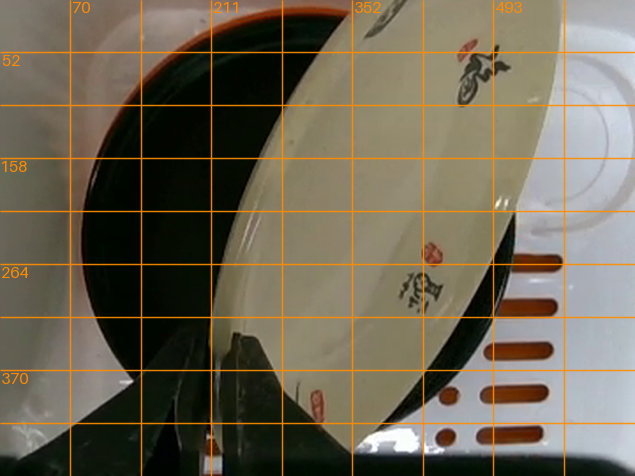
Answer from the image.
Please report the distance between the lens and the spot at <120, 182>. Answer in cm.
21.7 centimetres
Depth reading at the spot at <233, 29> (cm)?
21.8 centimetres
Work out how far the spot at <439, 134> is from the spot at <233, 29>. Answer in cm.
7.2 centimetres
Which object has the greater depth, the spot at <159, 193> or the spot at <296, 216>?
the spot at <159, 193>
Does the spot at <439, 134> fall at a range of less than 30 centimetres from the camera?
yep
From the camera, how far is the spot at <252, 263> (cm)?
14.4 centimetres
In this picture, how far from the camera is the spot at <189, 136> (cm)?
22.1 centimetres
